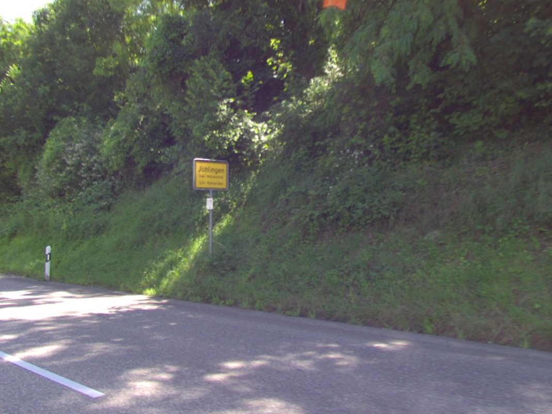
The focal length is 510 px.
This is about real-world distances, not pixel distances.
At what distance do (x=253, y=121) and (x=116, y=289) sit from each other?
5694 mm

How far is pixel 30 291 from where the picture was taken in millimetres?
12220

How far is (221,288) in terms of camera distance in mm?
10796

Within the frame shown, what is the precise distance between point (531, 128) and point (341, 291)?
4.96 metres

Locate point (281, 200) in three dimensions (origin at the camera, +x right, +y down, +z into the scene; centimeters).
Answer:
(12, -14, 1257)

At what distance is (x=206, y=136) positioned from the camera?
15.2 m

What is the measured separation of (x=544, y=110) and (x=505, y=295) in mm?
4903

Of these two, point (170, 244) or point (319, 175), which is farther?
point (170, 244)

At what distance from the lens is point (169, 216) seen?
1454 centimetres

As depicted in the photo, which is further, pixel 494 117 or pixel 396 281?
pixel 494 117

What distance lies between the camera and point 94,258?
15238mm

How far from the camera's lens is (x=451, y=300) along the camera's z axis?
7985 millimetres

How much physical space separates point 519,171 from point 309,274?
402cm

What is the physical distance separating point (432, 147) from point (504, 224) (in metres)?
2.90

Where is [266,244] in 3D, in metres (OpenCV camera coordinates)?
(-0.23, 0.80, 11.50)

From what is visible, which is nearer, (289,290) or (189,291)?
(289,290)

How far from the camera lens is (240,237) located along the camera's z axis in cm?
1211

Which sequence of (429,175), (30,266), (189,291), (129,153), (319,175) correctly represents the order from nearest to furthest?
(429,175) < (189,291) < (319,175) < (30,266) < (129,153)

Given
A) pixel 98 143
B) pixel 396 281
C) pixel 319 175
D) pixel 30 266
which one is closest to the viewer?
pixel 396 281

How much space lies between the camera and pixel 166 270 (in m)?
12.6

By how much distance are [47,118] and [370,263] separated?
2243 centimetres

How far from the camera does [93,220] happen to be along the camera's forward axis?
1776cm

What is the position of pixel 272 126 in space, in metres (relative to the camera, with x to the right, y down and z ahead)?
(-0.13, -2.13, 14.22)
